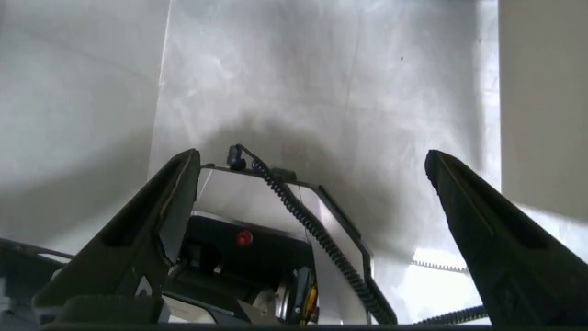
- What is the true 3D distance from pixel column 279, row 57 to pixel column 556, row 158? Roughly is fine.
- A string stretched from pixel column 279, row 57 to pixel column 556, row 158 would measure 63 centimetres.
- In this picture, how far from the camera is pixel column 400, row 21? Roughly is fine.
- The distance from the camera to pixel column 400, row 21 comes out to 73 centimetres.
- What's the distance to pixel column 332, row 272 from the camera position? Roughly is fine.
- The photo places pixel column 332, row 272 at a depth of 53 centimetres.
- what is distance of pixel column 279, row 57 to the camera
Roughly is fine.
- Seen from the camera, pixel column 279, row 57 lies at a depth of 82 centimetres.
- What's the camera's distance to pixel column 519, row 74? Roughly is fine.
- Relative to the camera, pixel column 519, row 74 sits at a depth of 48 centimetres.
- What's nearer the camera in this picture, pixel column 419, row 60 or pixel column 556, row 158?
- When pixel column 419, row 60 and pixel column 556, row 158 are compared by distance to the camera, the closer is pixel column 556, row 158.
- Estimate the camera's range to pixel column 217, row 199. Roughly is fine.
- Measured from the camera, pixel column 217, row 199 is 59 centimetres away.
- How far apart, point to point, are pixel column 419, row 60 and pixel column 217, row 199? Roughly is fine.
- From pixel column 419, row 60 to pixel column 217, row 199 it is 57 centimetres.
